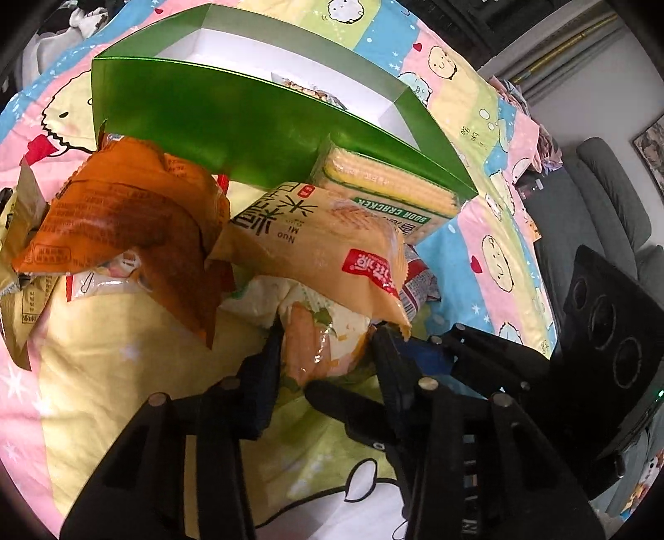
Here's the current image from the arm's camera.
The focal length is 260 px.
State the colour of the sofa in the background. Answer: The sofa is dark grey.
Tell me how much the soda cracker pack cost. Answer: The photo doesn't show a price for the soda cracker pack, so I can't tell what it cost.
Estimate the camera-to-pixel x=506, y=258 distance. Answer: approx. 36.7 centimeters
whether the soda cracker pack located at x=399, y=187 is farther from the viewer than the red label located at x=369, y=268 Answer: yes
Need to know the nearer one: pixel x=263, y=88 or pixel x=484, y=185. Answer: pixel x=263, y=88
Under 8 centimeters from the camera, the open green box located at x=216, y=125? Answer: no
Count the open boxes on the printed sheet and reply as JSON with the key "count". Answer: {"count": 1}
